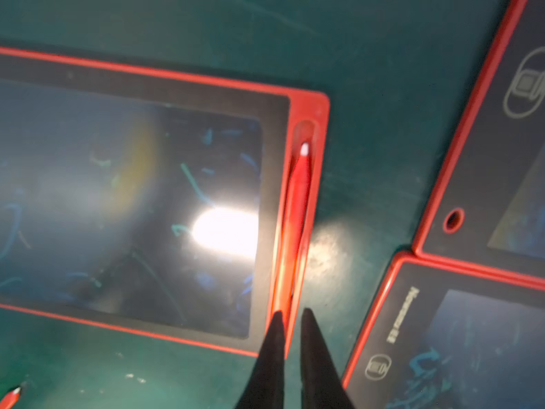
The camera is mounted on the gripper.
The horizontal offset in the image from the tool tip to the writing tablet at (523, 212) is 9.6 cm to the right.
The distance from the fingertips to the stylus at (299, 177) is 5.8 cm.
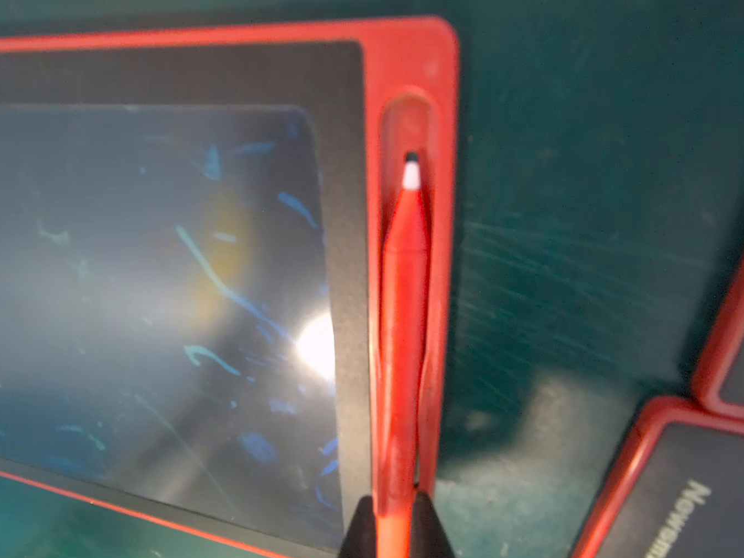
The horizontal offset in the image from the tool tip to the tablet at (118, 198) is 6.9 cm to the left.
The distance from the fingertips to the red stylus at (405, 256) is 6.6 cm.
